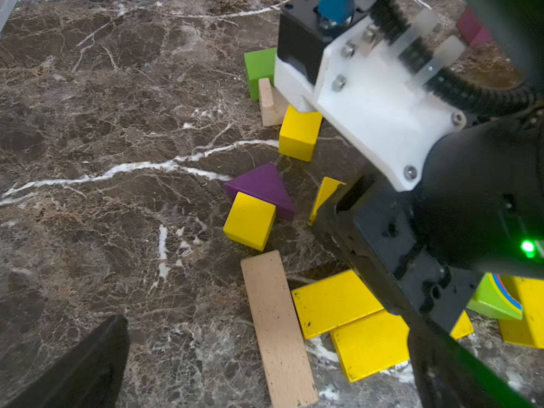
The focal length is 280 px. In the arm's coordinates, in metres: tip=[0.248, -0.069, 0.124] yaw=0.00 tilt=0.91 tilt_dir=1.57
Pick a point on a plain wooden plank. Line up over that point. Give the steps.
Plain wooden plank: at (277, 330)
Where the gripper would land: (266, 321)
Offset right in the image ≈ 0.007 m
Offset up in the image ≈ -0.005 m
Image right, in the arm's axes = (cos(yaw), sin(yaw)) = (cos(0.00), sin(0.00)) = (1.000, 0.000)
Image up, in the arm's axes = (-sin(yaw), cos(yaw)) = (0.000, 1.000)
Move = offset right × image right + offset up × image up = 0.007 × (1.000, 0.000) + (-0.005) × (0.000, 1.000) = (0.007, -0.005) m
Target = tip + move = (0.248, -0.069) + (0.007, -0.005) = (0.255, -0.074) m
Length of the move = √(0.007² + (-0.005)²) = 0.009 m
Already lined up (within 0.02 m)? 0.009 < 0.02, so yes
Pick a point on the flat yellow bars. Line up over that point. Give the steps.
Flat yellow bars: at (367, 338)
Where the gripper would land: (266, 321)
Offset right in the image ≈ 0.066 m
Offset up in the image ≈ -0.009 m
Image right, in the arm's axes = (cos(yaw), sin(yaw)) = (cos(0.00), sin(0.00)) = (1.000, 0.000)
Image up, in the arm's axes = (-sin(yaw), cos(yaw)) = (0.000, 1.000)
Move = offset right × image right + offset up × image up = 0.066 × (1.000, 0.000) + (-0.009) × (0.000, 1.000) = (0.066, -0.009) m
Target = tip + move = (0.248, -0.069) + (0.066, -0.009) = (0.314, -0.078) m
Length of the move = √(0.066² + (-0.009)²) = 0.067 m
Already lined up (within 0.02 m)? 0.067 ≥ 0.02, so no
